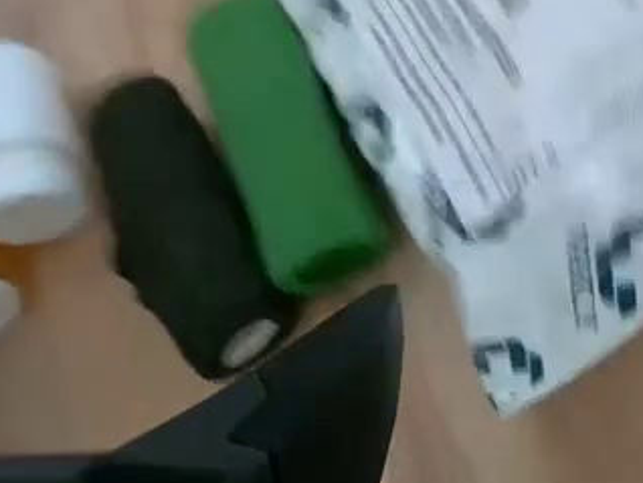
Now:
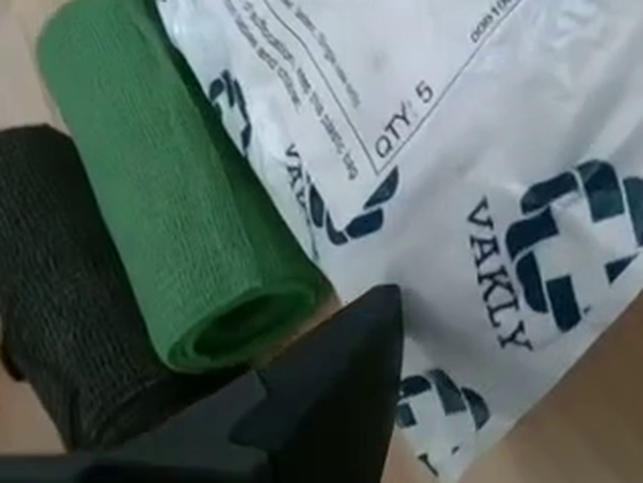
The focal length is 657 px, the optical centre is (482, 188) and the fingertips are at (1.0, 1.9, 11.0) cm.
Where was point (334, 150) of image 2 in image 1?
[468, 177]
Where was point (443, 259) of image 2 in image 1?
[545, 262]
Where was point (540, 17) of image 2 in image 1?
[642, 133]
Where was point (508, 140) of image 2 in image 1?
[606, 197]
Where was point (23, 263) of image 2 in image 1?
[150, 186]
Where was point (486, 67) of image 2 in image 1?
[598, 150]
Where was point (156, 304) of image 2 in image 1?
[280, 236]
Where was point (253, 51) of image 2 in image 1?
[407, 97]
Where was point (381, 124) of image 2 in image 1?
[511, 167]
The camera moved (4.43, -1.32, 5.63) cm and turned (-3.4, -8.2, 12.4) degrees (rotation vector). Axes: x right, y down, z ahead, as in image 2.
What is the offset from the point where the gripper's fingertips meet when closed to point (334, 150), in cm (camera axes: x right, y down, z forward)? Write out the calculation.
In image 1: (468, 177)
Lens distortion: small
Without the rotation = (468, 177) rotated by (3.4, 8.2, -12.4) degrees = (555, 131)
Shift in x = 555 - 334 = 221 px
Pixels from centre = 555 - 482 = 73 px
Depth = (focal length * move right - pixels from centre * move ahead) / shift = (657 * 4.43 - 73 * 5.63) / 221 = (2910.51 - 410.99) / 221 = 2499.52 / 221 = 11.3 cm
Right of the camera = (x - centre x) * depth / focal length = (334 - 482) * 11.3 / 657 = -2.5 cm
Down from the camera = (y - centre y) * depth / focal length = (150 - 188) * 11.3 / 657 = -0.7 cm
Offset = (right, down, depth) - fingertips = (-2.5, -0.7, 11.3) - (1.0, 1.9, 11.0) = (-3.5, -2.6, 0.3) cm
Is that point where the fingertips would close? no
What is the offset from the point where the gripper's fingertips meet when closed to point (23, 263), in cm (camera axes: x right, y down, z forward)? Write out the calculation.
In image 1: (150, 186)
Lens distortion: small
Without the rotation = (150, 186) rotated by (3.4, 8.2, -12.4) degrees = (263, 206)
Shift in x = 263 - 23 = 240 px
Pixels from centre = 263 - 482 = -219 px
Depth = (focal length * move right - pixels from centre * move ahead) / shift = (657 * 4.43 - (-219) * 5.63) / 240 = (2910.51 - (-1232.97)) / 240 = 4143.48 / 240 = 17.3 cm
Right of the camera: about -12.3 cm
Down from the camera: about 2.0 cm
Offset = (right, down, depth) - fingertips = (-12.3, 2.0, 17.3) - (1.0, 1.9, 11.0) = (-13.3, 0.1, 6.3) cm
Is that point where the fingertips would close? no
